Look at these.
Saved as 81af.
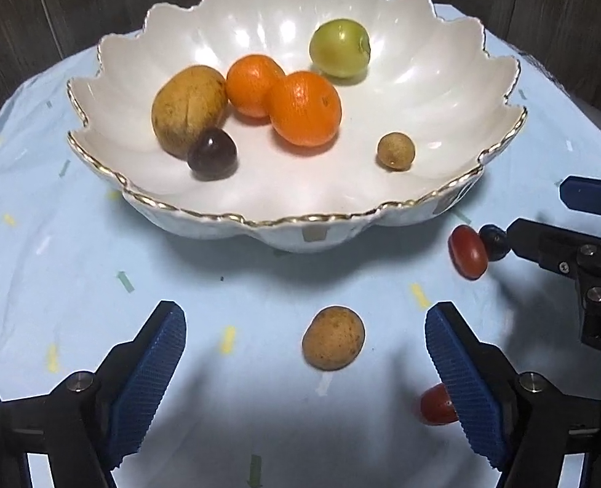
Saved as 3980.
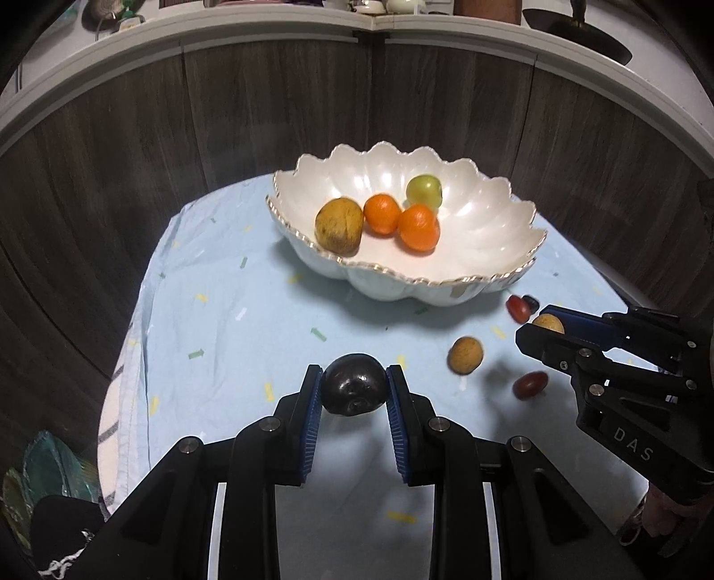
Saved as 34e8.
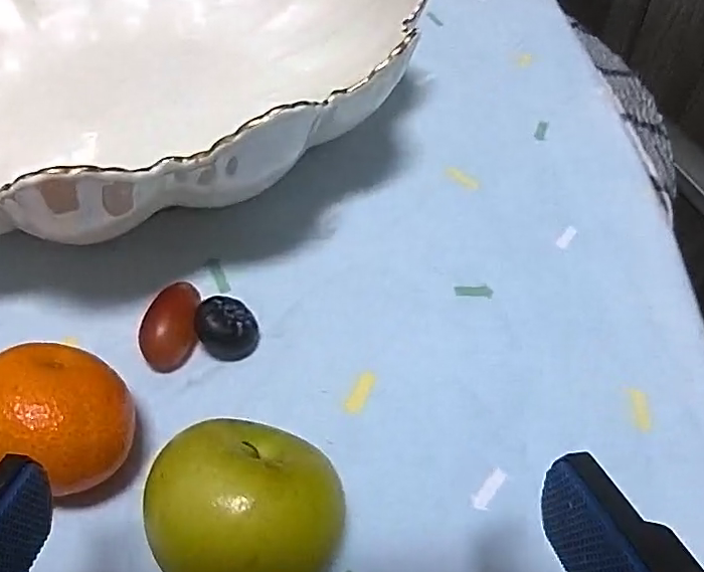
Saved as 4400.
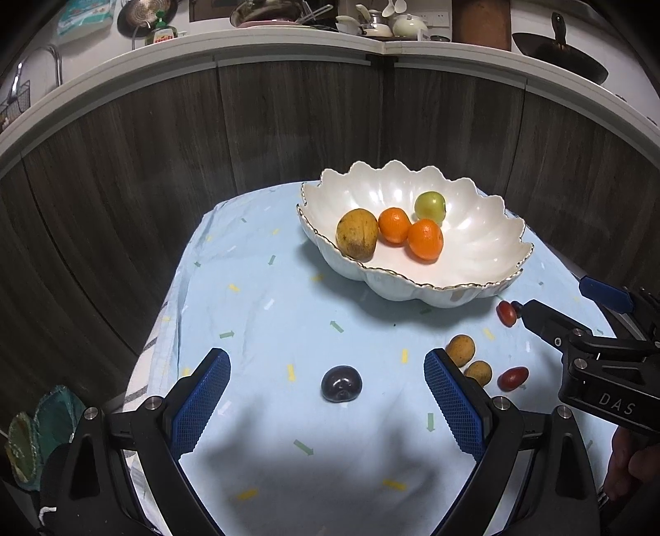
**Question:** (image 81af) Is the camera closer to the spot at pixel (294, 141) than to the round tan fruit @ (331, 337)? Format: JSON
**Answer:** {"result": false}

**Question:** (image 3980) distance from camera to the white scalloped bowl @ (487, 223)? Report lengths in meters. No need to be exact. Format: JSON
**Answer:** {"result_m": 0.30}

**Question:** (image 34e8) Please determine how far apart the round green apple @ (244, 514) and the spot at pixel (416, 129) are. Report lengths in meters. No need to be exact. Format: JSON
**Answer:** {"result_m": 0.20}

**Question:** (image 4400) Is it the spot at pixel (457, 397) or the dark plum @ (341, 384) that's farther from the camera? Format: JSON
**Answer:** {"result": "dark plum @ (341, 384)"}

